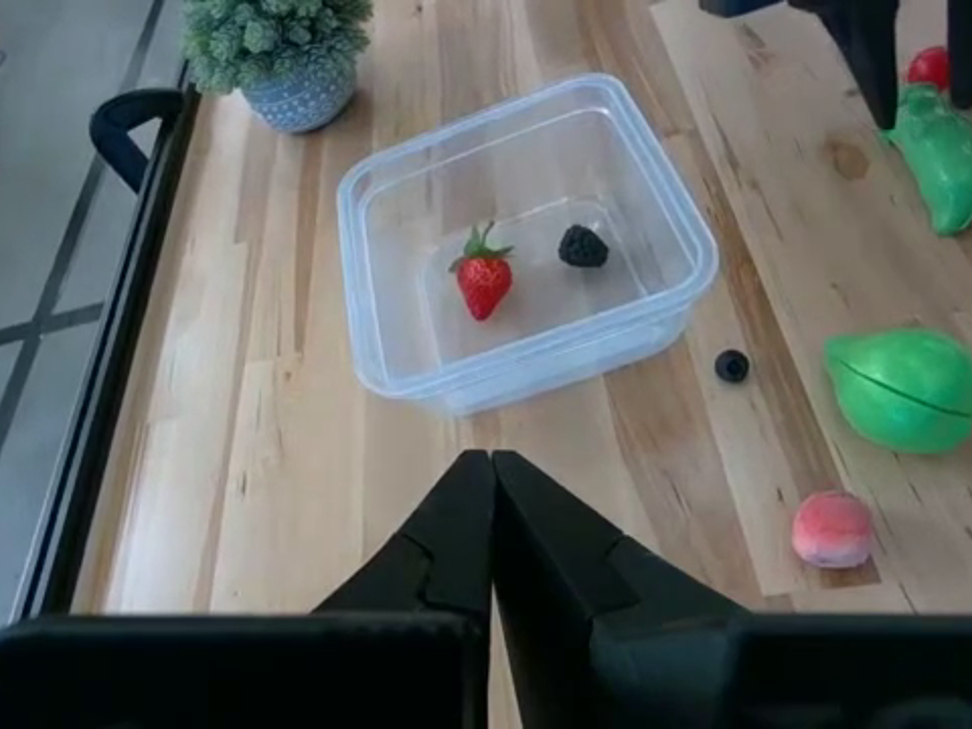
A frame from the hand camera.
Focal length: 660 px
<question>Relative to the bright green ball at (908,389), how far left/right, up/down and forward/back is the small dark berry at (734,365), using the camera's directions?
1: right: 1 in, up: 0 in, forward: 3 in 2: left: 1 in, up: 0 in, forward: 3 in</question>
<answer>2: left: 1 in, up: 0 in, forward: 3 in</answer>
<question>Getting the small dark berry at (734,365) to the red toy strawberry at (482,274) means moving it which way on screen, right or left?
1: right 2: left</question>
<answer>2: left</answer>
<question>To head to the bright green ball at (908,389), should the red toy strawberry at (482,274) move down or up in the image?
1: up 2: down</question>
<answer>2: down</answer>
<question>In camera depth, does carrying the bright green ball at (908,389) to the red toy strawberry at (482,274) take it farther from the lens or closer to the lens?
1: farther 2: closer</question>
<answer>1: farther</answer>
